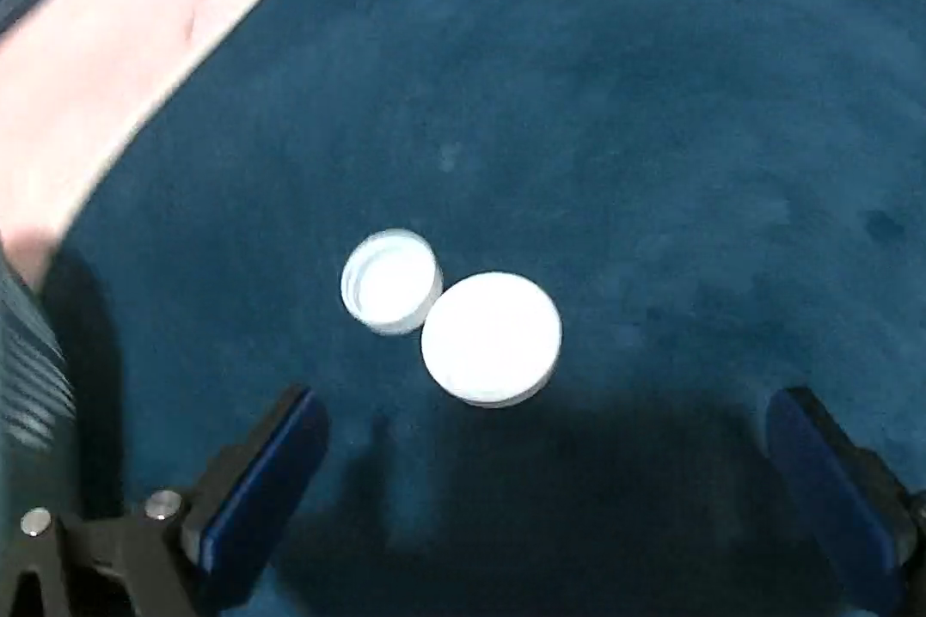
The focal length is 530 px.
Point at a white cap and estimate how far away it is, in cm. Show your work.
Location: (490, 339)
Endpoints: (422, 339), (561, 339)
Size in pixels = 561 - 422 = 139 px
True size ≈ 4.0 cm
Depth = focal length * true size / size in pixels = 530 * 4.0 / 139 = 15.3 cm
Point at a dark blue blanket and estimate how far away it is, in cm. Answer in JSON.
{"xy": [767, 157], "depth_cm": 18.8}
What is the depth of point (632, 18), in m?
0.234
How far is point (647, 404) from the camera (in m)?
0.148
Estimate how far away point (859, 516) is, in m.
0.068
